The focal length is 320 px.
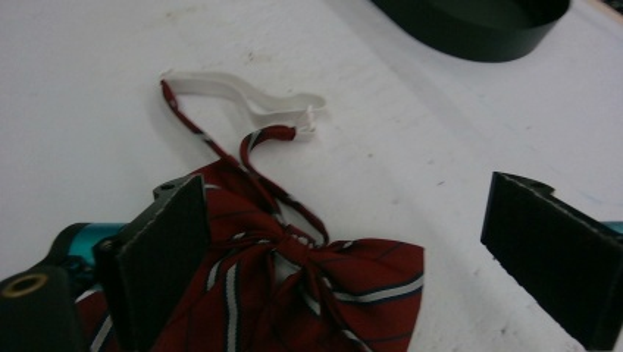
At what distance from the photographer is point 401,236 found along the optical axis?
17.0 cm

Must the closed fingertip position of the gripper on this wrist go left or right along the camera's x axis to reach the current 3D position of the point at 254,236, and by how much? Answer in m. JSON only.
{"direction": "left", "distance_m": 0.035}

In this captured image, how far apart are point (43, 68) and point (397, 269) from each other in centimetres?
24.3

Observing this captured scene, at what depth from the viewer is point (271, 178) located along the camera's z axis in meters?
0.179

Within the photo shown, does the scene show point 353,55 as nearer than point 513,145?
No

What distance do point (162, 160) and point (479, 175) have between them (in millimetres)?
188

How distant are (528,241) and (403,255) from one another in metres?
0.079

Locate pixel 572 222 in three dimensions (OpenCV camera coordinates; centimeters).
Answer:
(5.7, 1.0, 6.9)

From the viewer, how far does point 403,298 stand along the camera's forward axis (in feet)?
0.470

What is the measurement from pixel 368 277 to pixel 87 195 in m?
0.146

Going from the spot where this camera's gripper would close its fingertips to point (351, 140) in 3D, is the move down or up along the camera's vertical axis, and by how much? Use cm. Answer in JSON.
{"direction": "up", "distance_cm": 2.9}

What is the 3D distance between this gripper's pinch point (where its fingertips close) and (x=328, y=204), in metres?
0.063

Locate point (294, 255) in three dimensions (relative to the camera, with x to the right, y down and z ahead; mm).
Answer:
(-7, 36, 145)

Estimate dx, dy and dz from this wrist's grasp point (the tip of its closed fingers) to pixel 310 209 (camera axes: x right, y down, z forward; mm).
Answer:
(-9, 12, 60)

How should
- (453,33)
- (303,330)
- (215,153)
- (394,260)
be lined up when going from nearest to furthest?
(303,330) → (394,260) → (215,153) → (453,33)

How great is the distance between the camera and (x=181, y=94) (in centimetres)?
20.2

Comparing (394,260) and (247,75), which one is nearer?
(394,260)

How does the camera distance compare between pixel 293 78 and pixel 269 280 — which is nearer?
pixel 269 280

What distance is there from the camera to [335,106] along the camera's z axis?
211mm

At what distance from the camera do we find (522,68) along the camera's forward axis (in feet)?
0.830

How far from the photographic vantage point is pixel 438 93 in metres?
0.229

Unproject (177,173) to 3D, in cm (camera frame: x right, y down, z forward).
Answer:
(-7.3, -0.1, 17.4)

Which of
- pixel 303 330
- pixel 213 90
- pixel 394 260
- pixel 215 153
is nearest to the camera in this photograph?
pixel 303 330

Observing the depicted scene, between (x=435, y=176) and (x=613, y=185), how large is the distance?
0.394ft

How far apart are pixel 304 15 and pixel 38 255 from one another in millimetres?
233

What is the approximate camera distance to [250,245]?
14.7 centimetres

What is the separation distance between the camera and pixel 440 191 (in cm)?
18.7
